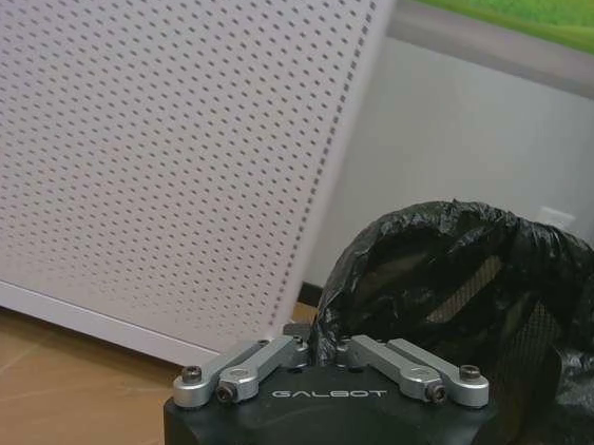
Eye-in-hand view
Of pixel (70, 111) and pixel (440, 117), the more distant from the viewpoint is pixel (440, 117).
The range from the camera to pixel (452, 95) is 38.1 in.
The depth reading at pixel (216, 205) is 22.7 in.
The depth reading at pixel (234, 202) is 22.6 in.
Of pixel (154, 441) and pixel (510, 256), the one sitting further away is pixel (154, 441).
